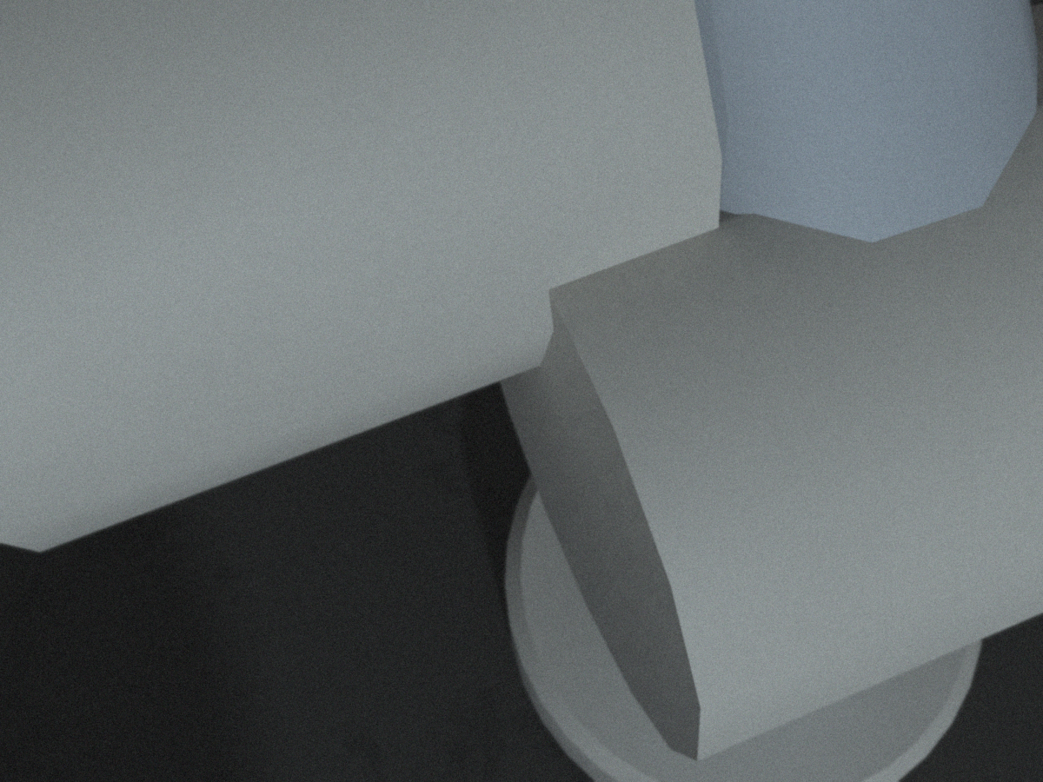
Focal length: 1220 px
In the real scene, the point at x=504, y=496 and the point at x=687, y=270 are separated by 20.4 centimetres, point to point.
In the real scene, the point at x=655, y=712 and the point at x=773, y=241 are separated by 8.1 centimetres, point to point.
In the real scene, the point at x=618, y=643 and the point at x=202, y=123 are separated by 11.6 centimetres, point to point.
The distance from the camera to the point at x=176, y=738 is 32.5 centimetres.
In the comparison between the point at x=504, y=496 and the point at x=618, y=643, the closer to the camera is the point at x=618, y=643.
The point at x=655, y=712 lies at roughly 19.5 centimetres from the camera.
Relative to the camera, the point at x=202, y=123 sits at a depth of 12.9 centimetres.
